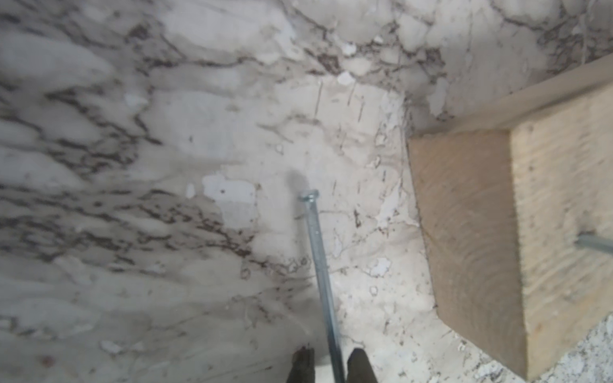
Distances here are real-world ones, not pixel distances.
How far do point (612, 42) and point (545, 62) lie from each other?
5.3 cm

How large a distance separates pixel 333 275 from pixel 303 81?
0.203 ft

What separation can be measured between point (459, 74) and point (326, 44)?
5.5 centimetres

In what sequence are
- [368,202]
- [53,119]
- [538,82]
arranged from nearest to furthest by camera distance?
[53,119] → [368,202] → [538,82]

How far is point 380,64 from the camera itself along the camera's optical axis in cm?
9.1

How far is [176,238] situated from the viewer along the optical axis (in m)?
0.078

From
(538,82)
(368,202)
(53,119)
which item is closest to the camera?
(53,119)

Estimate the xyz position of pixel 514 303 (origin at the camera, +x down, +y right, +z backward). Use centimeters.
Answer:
(3.1, 6.3, -7.4)

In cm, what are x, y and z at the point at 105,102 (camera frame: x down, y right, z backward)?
(-2.0, -4.8, -7.0)

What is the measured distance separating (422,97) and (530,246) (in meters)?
0.058

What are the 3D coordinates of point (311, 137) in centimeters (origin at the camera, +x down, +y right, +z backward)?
(-1.6, 0.2, -8.7)

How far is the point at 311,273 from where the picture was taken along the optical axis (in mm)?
92

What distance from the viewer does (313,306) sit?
0.094m

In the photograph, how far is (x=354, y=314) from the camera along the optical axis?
0.100 meters

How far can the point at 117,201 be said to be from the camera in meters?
0.073

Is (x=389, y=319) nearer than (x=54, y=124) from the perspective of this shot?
No

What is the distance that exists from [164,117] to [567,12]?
16.9 centimetres

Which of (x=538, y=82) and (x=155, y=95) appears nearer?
(x=155, y=95)

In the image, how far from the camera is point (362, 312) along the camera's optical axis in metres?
0.101

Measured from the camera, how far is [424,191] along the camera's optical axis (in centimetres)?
9.6

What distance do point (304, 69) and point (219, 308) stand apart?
0.074 metres

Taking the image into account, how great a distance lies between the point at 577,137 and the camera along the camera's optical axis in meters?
0.070
